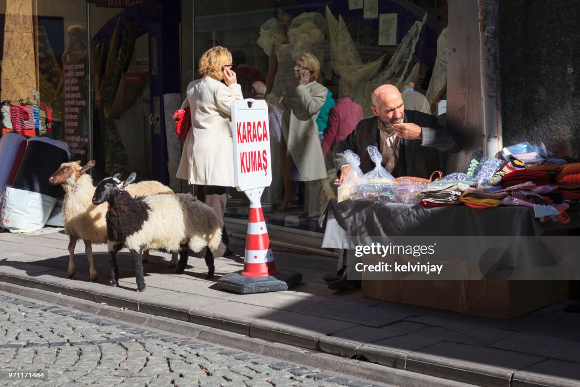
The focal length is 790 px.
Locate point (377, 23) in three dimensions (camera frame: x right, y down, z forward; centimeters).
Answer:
(94, -183, 851)

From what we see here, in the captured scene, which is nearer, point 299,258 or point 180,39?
point 299,258

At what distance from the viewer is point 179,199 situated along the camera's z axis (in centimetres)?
792

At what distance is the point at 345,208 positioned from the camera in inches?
266

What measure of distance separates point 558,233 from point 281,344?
234cm

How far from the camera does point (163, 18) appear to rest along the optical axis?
11.6m

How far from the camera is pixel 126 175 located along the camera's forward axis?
13.2 m

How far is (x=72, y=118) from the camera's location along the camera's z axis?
43.2 feet

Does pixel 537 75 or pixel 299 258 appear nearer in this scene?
pixel 537 75

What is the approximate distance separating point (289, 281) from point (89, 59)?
697cm

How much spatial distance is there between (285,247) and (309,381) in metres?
4.35

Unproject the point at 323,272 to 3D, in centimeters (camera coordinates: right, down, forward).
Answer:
(35, 83, 832)

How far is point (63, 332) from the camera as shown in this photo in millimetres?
6559

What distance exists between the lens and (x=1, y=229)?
1205cm

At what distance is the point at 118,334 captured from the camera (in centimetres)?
654

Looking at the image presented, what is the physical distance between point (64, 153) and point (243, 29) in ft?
12.8

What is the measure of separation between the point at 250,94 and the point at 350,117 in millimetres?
1811

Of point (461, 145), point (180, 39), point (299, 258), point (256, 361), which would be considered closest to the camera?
point (256, 361)

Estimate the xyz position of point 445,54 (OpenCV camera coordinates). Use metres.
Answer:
(1.51, -1.35, 7.71)

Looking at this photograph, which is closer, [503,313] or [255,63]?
[503,313]

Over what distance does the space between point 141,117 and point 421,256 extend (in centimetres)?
782

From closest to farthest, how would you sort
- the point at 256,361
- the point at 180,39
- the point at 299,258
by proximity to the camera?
1. the point at 256,361
2. the point at 299,258
3. the point at 180,39

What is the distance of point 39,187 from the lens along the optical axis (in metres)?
11.8
